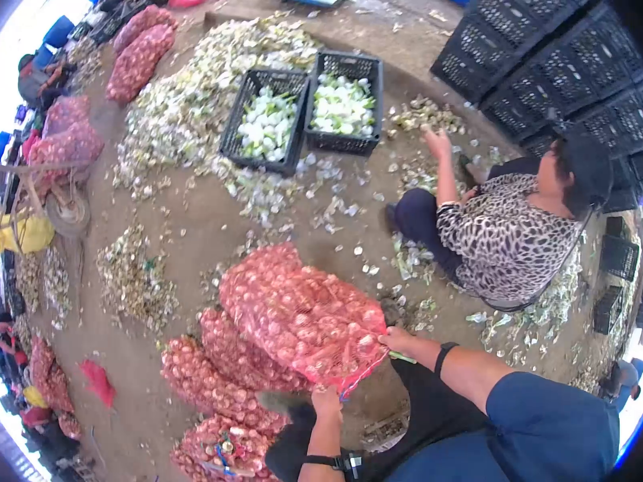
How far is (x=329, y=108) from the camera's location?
3.120 feet

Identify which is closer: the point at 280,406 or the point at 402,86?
the point at 280,406

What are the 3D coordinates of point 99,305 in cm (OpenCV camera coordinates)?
(-142.0, 42.7, 107.4)

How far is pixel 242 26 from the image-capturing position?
3.155 feet

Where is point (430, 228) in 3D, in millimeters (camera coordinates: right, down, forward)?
(358, -39, 756)

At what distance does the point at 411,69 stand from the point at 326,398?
4.676 feet

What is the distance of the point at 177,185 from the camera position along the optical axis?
1127mm

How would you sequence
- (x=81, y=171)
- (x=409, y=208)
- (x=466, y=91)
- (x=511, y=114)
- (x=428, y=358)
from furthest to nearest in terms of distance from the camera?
1. (x=81, y=171)
2. (x=466, y=91)
3. (x=511, y=114)
4. (x=409, y=208)
5. (x=428, y=358)

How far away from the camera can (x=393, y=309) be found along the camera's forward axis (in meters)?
1.096

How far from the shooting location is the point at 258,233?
1.125 m

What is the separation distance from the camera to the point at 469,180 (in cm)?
111.0

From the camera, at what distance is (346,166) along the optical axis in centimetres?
111.4

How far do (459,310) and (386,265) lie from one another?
0.506 meters

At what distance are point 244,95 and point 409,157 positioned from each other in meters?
0.846

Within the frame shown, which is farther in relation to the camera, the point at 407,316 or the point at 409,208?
the point at 407,316

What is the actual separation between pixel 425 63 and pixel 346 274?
3.937 ft

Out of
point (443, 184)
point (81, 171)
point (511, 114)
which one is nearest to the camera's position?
point (443, 184)

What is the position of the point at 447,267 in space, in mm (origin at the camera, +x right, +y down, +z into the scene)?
(464, 97, 824)

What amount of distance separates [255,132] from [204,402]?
48.85 inches

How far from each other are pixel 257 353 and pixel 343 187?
82.0 cm

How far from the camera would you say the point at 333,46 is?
103.0 cm

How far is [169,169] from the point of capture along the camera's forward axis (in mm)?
1126

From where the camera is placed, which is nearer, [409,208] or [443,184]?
[443,184]
